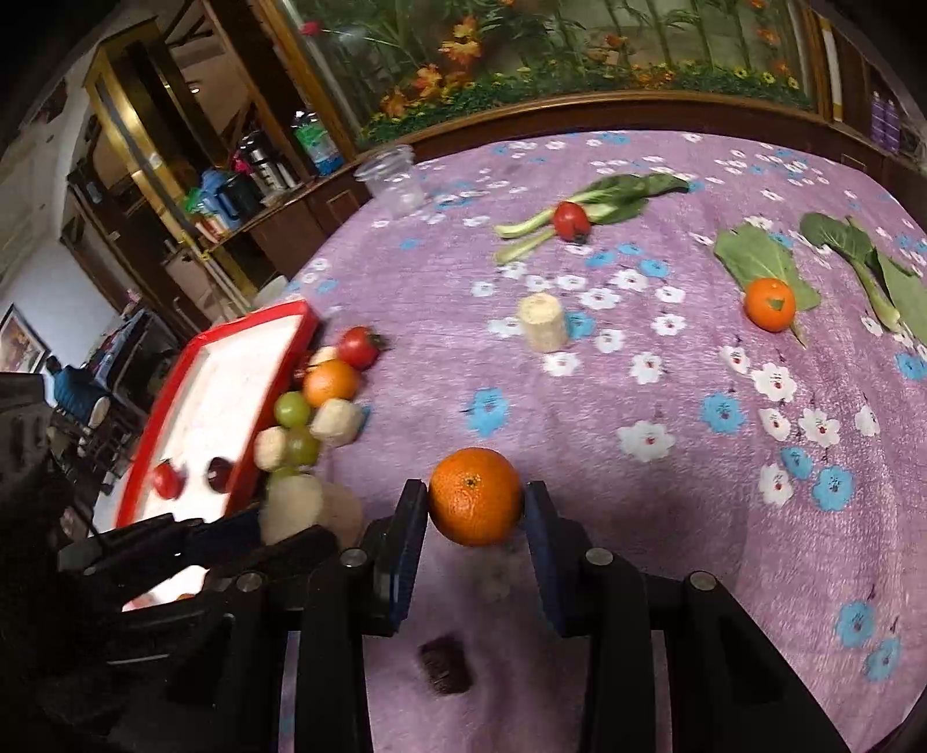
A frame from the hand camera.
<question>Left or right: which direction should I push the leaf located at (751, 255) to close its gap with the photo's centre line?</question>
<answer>left</answer>
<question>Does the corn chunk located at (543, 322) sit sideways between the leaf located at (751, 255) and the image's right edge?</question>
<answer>no</answer>
